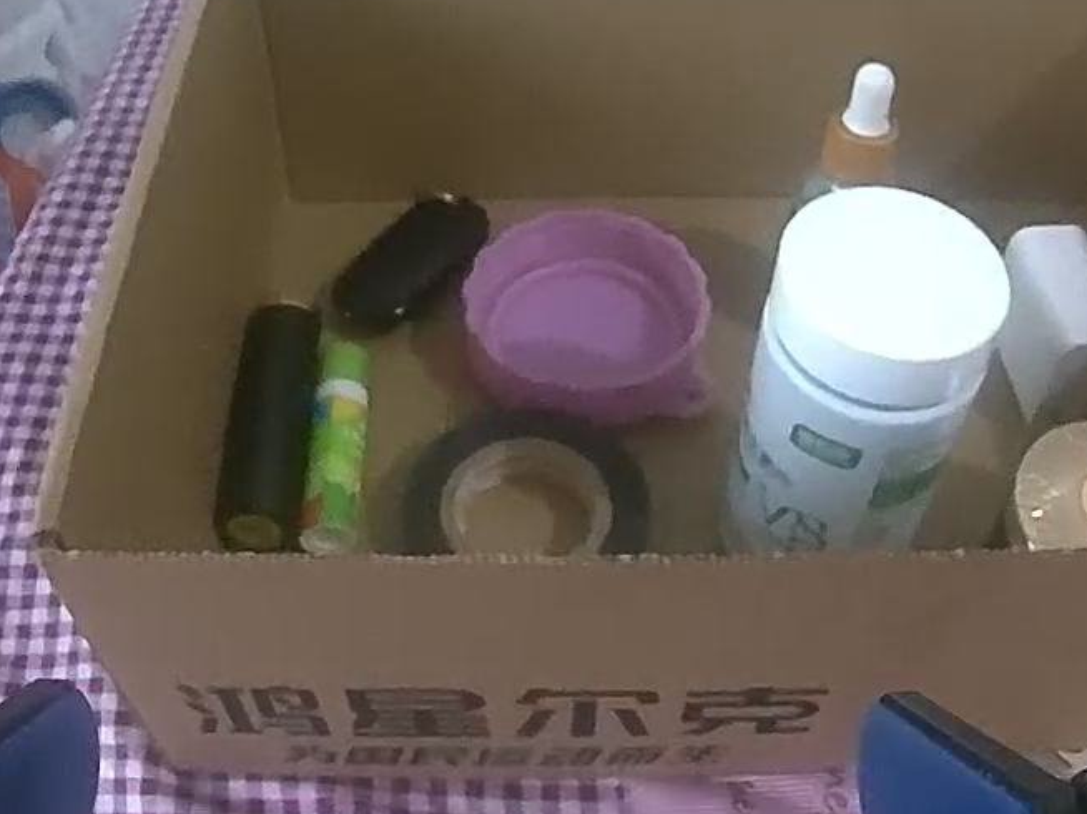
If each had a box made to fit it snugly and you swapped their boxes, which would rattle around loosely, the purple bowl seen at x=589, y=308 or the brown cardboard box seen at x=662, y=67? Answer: the purple bowl
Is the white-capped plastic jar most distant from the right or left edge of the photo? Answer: left
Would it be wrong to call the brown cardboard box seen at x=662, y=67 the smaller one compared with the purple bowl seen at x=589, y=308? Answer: yes
